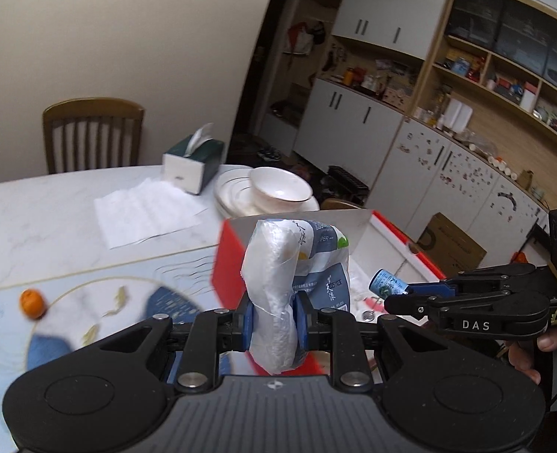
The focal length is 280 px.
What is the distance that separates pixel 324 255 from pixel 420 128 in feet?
6.434

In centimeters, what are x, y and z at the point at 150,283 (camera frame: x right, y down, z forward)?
(-17.1, 7.6, 33.8)

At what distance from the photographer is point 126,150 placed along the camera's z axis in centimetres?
103.7

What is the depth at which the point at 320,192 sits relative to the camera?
2.460m

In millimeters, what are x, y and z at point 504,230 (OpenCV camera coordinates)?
(1421, 20, 1313)

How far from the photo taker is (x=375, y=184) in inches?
81.41

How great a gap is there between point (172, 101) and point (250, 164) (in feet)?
4.982

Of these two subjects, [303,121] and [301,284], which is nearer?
[301,284]

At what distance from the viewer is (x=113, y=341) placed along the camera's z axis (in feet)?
0.237

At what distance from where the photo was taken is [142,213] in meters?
0.440

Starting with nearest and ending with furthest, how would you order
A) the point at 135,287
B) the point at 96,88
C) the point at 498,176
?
the point at 135,287
the point at 96,88
the point at 498,176

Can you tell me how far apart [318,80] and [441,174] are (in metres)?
1.447

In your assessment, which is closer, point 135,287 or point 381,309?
point 135,287

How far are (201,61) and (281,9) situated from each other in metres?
2.193

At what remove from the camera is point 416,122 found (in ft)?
5.659

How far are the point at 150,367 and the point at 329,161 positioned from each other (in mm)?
2487

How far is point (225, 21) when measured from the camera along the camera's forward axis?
3.204 ft

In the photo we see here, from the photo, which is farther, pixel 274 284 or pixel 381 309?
pixel 381 309

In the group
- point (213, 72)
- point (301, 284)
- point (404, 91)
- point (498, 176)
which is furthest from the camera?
point (404, 91)

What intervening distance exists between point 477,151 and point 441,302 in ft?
6.159

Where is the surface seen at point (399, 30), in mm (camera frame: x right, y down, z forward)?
(947, -1531, 1612)

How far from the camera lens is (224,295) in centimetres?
33.7

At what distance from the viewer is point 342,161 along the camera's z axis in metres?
2.293
